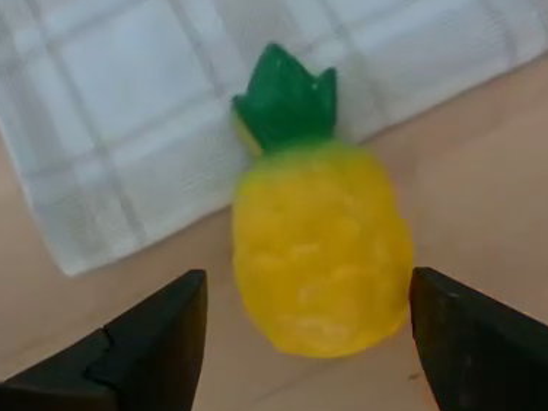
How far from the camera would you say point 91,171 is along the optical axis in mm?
139

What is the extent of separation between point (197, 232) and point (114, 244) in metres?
0.025

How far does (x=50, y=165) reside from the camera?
138mm

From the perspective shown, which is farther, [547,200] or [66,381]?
[547,200]

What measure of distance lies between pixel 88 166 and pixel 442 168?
0.107 m

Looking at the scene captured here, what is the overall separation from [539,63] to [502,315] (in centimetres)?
9.8

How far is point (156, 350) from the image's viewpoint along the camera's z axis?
75 mm

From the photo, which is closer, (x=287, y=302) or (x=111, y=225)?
(x=287, y=302)

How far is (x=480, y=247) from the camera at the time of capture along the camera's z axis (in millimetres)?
147

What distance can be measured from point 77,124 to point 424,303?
4.24 inches

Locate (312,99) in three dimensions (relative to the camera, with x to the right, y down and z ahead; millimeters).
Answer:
(10, -29, 129)

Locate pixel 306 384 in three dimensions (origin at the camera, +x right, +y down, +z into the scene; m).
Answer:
(0.009, 0.052, 0.138)

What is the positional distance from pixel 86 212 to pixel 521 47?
0.446ft

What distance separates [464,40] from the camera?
0.139 metres

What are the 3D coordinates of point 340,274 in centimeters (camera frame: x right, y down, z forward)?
(1.5, 1.6, 10.7)

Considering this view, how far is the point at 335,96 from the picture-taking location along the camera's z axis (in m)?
0.134

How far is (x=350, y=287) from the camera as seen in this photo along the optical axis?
0.107 metres

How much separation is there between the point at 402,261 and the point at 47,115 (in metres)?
0.109

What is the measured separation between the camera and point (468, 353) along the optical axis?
0.081m

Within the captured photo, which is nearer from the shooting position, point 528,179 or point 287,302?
point 287,302

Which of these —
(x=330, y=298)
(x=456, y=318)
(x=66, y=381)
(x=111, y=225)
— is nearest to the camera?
(x=66, y=381)

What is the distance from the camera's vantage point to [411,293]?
10.6 cm

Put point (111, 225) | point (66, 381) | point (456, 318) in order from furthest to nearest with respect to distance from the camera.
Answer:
point (111, 225) > point (456, 318) > point (66, 381)
